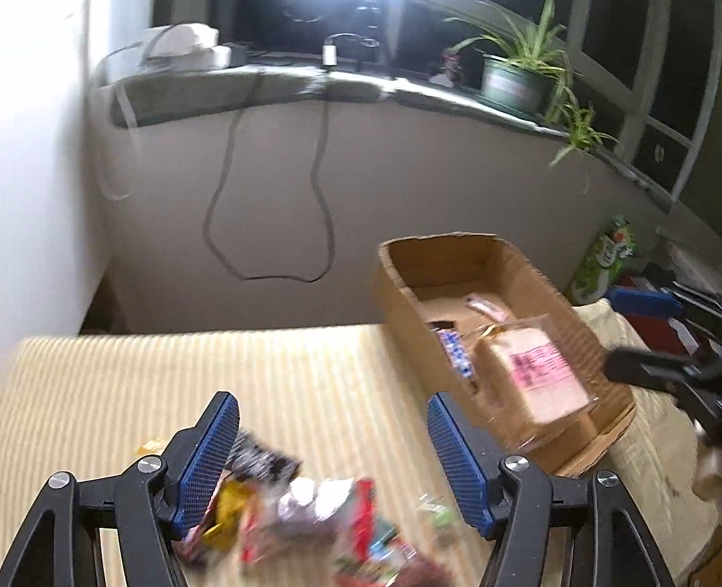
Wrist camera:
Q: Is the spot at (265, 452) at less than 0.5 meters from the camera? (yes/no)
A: yes
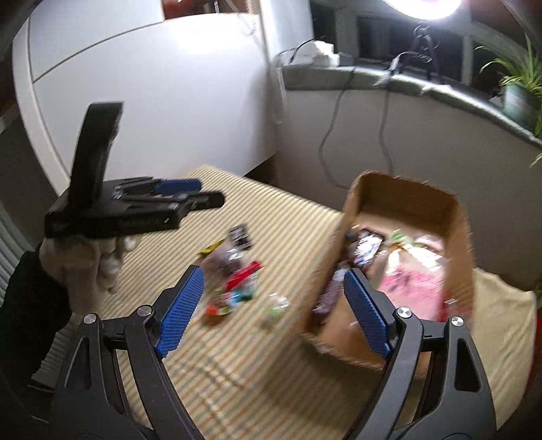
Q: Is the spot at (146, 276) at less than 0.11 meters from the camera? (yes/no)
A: no
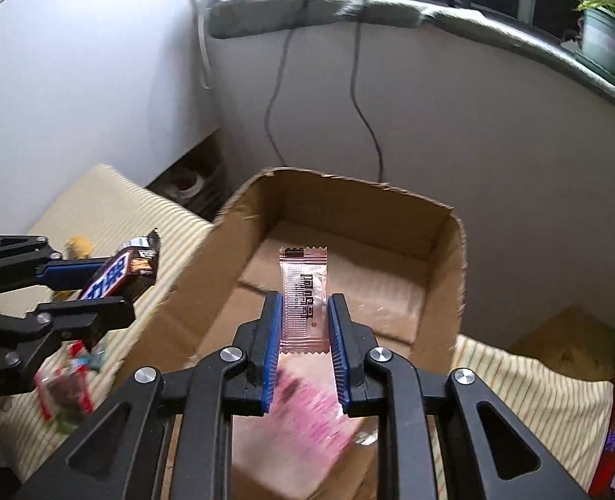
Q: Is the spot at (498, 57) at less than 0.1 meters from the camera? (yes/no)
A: no
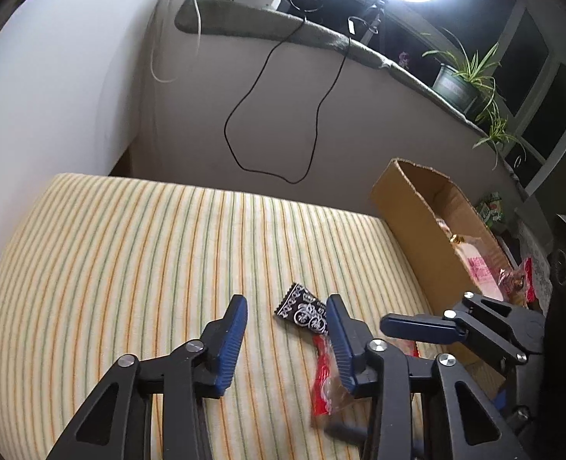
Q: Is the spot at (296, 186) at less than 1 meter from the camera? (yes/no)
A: yes
